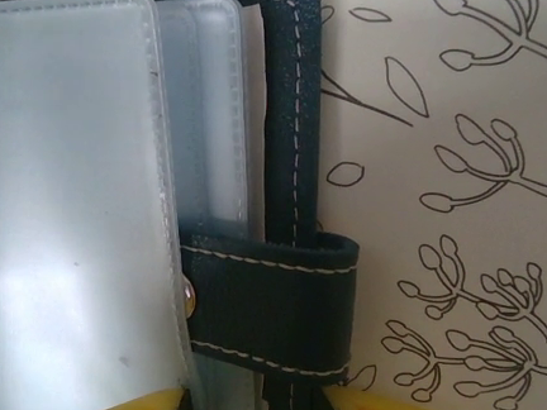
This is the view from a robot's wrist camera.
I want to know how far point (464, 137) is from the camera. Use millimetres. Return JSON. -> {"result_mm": 82}
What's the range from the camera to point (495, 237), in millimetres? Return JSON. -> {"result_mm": 83}
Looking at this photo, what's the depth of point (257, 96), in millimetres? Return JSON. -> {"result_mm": 78}
